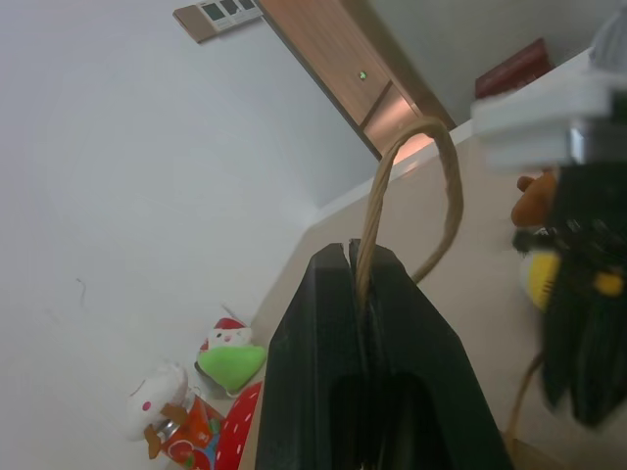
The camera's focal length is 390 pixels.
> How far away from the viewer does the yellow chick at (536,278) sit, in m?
Maybe 0.267 m.
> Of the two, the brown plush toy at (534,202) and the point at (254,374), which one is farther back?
My answer is the point at (254,374).
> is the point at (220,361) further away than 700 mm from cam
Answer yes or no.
No
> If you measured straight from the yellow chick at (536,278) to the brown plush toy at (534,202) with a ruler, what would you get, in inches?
Close to 5.6 in.
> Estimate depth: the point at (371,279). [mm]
72 mm.
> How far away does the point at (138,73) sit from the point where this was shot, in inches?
About 32.8 in.
